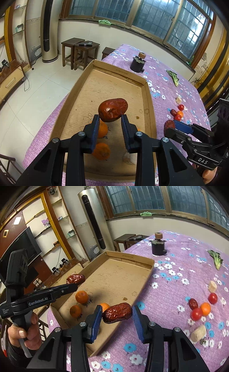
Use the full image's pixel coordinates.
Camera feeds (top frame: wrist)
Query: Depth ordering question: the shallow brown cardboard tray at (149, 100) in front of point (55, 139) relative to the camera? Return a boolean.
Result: False
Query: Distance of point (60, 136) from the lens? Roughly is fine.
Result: Approximately 13cm.
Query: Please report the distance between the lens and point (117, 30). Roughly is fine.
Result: About 112cm from the camera.
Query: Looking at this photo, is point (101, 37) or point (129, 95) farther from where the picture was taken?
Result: Point (101, 37) is more distant.
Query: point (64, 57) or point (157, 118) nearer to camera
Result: Point (157, 118) is closer to the camera.
